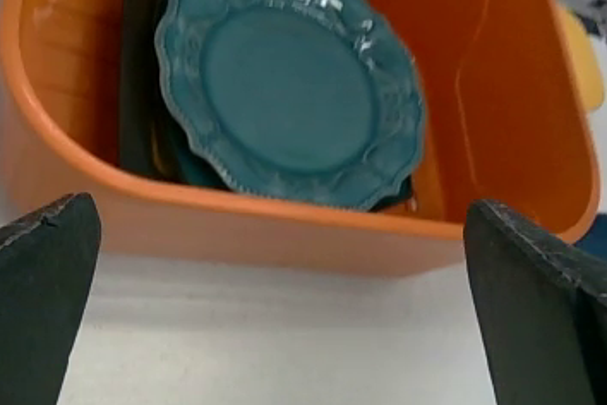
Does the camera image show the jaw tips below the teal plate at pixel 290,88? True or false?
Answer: True.
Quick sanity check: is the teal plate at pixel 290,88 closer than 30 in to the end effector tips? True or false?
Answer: True.
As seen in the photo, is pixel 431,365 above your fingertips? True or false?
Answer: False.
